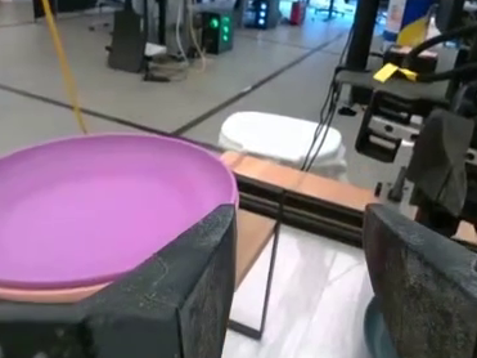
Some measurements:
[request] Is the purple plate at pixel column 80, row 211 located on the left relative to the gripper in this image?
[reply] yes
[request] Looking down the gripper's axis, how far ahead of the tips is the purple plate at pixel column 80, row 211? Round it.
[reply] 17 centimetres
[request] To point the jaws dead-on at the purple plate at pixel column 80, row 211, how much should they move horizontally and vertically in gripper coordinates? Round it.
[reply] left by 14 centimetres / down by 9 centimetres
